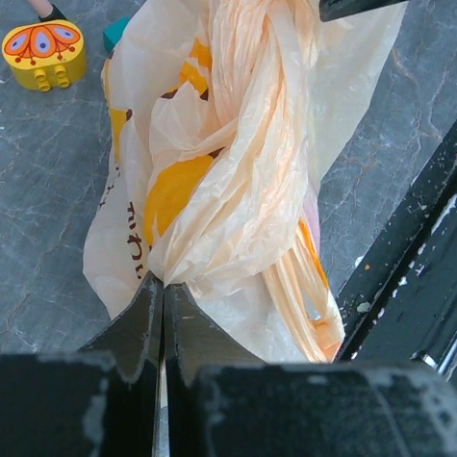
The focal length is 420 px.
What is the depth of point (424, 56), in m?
0.386
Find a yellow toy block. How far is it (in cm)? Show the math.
Position in the image: (42, 47)
Opposite edges: (8, 63), (84, 49)
Apparent span = √((84 - 8)² + (63 - 49)²) = 77 px
Actual span ≈ 5.9 cm
Distance = focal length · actual span / apparent span = 420 · 5.9 / 77 = 32.2 cm
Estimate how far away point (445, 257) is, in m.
0.347
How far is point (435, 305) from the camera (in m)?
0.337
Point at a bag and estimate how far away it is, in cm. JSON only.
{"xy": [241, 81], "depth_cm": 14.5}
